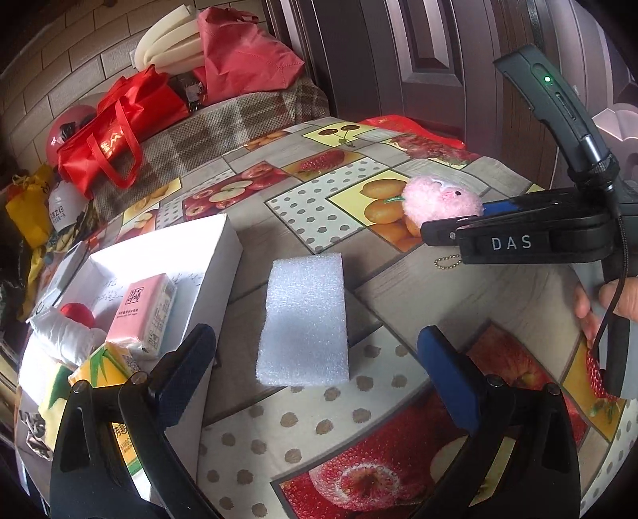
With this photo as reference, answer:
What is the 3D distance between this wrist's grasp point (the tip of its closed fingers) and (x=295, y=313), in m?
0.018

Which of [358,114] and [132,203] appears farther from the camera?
[358,114]

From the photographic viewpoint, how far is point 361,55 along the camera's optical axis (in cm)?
56.5

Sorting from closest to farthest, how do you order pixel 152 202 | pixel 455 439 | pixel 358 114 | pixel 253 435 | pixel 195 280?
1. pixel 455 439
2. pixel 253 435
3. pixel 195 280
4. pixel 152 202
5. pixel 358 114

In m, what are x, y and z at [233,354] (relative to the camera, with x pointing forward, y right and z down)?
(0.150, -0.055, 0.062)

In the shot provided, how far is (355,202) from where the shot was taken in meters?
0.252

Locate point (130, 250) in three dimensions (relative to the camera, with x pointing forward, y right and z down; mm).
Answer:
(232, -220, -13)

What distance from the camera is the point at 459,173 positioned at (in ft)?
0.826

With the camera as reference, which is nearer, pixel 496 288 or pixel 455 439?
pixel 455 439

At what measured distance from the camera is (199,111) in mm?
540

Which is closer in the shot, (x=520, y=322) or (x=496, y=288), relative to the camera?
(x=520, y=322)

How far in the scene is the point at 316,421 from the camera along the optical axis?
11.1cm

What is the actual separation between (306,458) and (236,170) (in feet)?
1.430

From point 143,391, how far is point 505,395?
0.118 meters

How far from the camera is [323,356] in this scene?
4.78 inches

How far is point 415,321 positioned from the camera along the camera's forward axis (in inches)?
5.63

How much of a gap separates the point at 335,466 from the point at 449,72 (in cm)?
74.5

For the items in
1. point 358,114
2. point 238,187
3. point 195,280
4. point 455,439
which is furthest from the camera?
point 358,114

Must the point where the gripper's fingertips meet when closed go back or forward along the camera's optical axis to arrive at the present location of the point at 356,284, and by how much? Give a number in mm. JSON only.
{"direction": "forward", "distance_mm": 45}

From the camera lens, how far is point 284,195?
0.292 meters

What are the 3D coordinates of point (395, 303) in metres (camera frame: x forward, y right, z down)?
(0.156, 0.053, 0.028)

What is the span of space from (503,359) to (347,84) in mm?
789

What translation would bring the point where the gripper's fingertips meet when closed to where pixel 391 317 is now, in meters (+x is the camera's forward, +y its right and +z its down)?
(0.019, 0.048, 0.001)

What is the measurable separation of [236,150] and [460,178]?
46.1 centimetres

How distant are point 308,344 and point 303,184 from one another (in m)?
0.227

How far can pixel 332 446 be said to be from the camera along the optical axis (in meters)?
0.099

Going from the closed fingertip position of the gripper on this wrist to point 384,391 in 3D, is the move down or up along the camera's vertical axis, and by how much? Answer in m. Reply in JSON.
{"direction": "down", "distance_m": 0.035}
